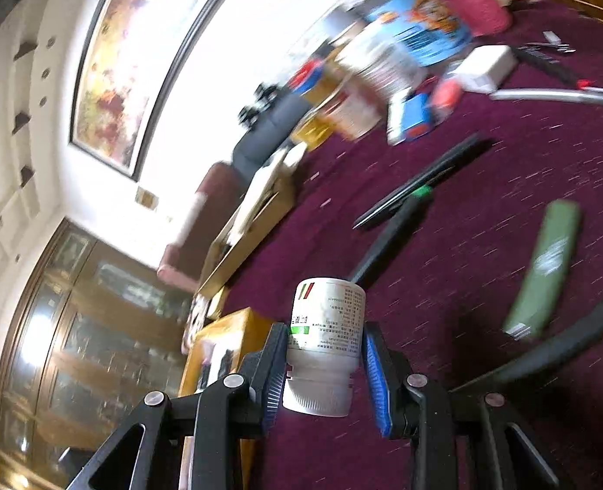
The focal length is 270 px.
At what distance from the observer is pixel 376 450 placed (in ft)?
0.417

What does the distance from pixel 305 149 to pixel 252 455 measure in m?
0.565

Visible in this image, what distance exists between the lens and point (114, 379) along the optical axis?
2.157 meters

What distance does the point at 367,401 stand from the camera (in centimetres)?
15.6

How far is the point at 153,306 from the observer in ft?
9.428

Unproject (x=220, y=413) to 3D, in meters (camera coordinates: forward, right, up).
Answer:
(0.060, -0.023, -0.045)

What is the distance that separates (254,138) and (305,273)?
1.424m

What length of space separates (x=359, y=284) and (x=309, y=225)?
0.163 metres

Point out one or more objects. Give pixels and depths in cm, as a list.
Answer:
- table (515, 273): 11.4 cm
- white bottle (326, 339): 9.8 cm

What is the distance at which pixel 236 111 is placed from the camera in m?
1.608

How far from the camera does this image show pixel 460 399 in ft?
0.204

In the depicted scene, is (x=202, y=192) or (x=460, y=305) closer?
(x=460, y=305)

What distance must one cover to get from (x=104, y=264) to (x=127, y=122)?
6.259 feet

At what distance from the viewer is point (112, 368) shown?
2.204 m

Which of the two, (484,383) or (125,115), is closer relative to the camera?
(484,383)

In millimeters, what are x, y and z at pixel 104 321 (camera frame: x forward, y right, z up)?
(2406, -2324, -827)

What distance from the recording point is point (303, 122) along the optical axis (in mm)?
531
